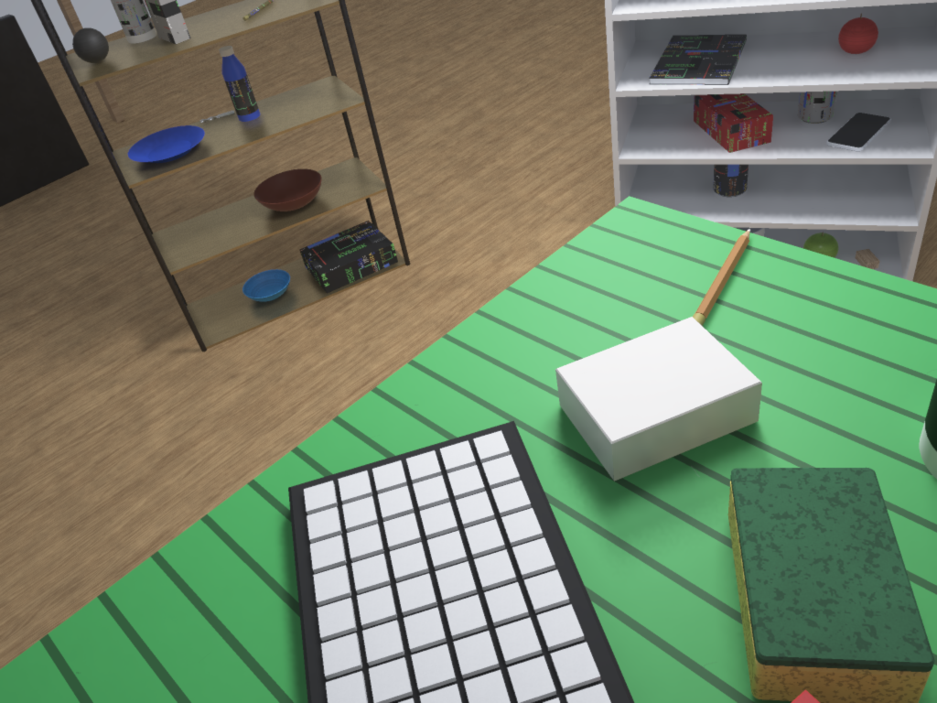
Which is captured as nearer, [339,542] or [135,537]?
[339,542]

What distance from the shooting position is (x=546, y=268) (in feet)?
1.910

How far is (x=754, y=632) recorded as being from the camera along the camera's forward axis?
314mm

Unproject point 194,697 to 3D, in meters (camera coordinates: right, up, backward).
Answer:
(-0.125, -0.158, -0.368)

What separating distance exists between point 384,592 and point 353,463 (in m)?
0.105

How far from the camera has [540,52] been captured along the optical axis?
3139 mm

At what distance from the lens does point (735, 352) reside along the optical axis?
48.4 centimetres

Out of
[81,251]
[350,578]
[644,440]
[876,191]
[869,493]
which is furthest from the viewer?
[81,251]

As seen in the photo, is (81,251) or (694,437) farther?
(81,251)

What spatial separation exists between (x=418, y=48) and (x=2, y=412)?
88.18 inches

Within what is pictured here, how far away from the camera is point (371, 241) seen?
6.995 ft

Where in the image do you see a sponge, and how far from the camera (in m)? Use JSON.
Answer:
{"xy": [823, 588], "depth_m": 0.323}

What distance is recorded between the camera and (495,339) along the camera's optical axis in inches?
20.88

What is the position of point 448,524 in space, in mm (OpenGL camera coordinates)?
(-10, -85, -399)

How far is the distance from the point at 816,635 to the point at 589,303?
279mm

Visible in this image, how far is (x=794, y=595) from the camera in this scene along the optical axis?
322mm

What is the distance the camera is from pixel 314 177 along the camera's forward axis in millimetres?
2024

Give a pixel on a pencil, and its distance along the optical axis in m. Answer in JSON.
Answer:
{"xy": [721, 278], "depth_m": 0.528}

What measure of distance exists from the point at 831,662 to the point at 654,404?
0.504 feet
